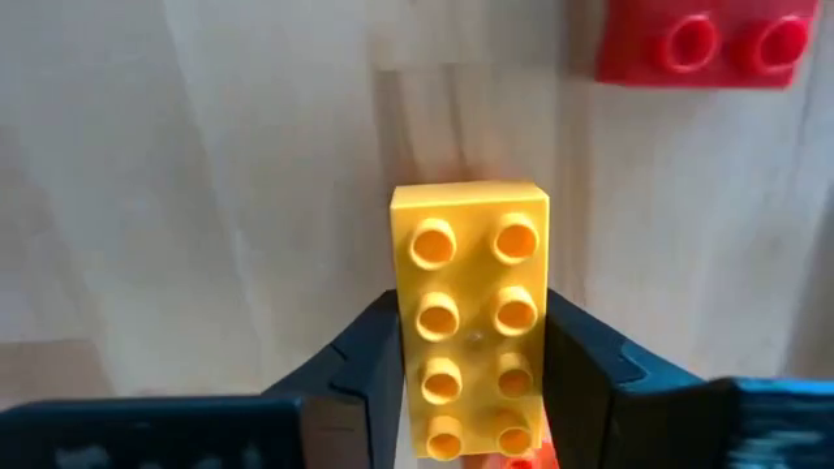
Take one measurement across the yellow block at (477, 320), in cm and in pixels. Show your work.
Real size ≈ 3.0 cm
Edges: (401, 324), (543, 317)
Apparent size = √((543 - 401)² + (324 - 317)²) = 142 px
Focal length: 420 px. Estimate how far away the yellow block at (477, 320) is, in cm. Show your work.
Distance from the camera = focal length · real size / apparent size = 420 · 3.0 / 142 = 8.9 cm
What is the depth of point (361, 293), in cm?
12.5
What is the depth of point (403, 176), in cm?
11.1
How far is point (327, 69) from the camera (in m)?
0.100
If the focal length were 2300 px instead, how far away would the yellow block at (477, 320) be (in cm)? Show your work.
Distance from the camera = focal length · real size / apparent size = 2300 · 3.0 / 142 = 48.6 cm
